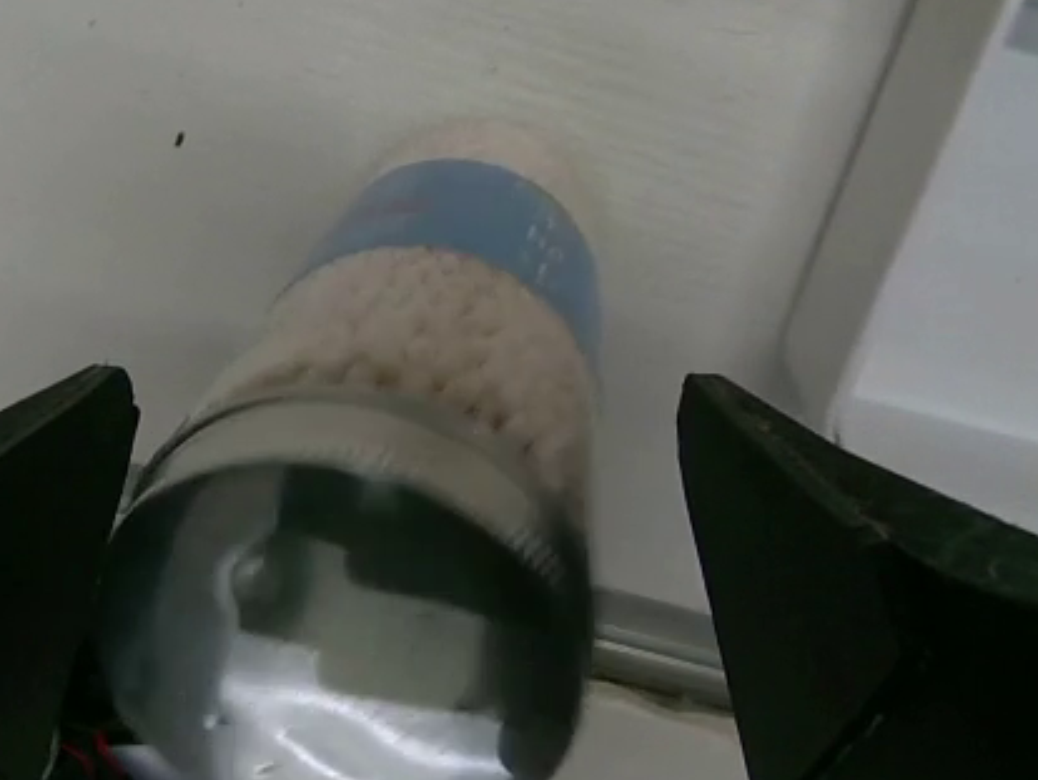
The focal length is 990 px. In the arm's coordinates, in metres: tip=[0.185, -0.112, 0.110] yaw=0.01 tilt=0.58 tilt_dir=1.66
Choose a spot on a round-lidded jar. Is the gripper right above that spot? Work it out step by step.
Round-lidded jar: pixel (349, 593)
Going straight down, the gripper lands at: (399, 393)
Error right in the image ≈ -0.001 m
Error up in the image ≈ -0.001 m
Image right, in the arm's axes = (cos(yaw), sin(yaw)) = (cos(0.01), sin(0.01)) = (1.000, 0.010)
Image up, in the arm's axes = (-sin(yaw), cos(yaw)) = (-0.010, 1.000)
Move = error right × image right + error up × image up = -0.001 × (1.000, 0.010) + (-0.001) × (-0.010, 1.000) = (-0.001, -0.001) m
Goal = tip + move = (0.185, -0.112) + (-0.001, -0.001) = (0.184, -0.113) m
Distance to move = √((-0.001)² + (-0.001)²) = 0.001 m
Lined up (within 0.02 m)? 0.001 < 0.02, so yes
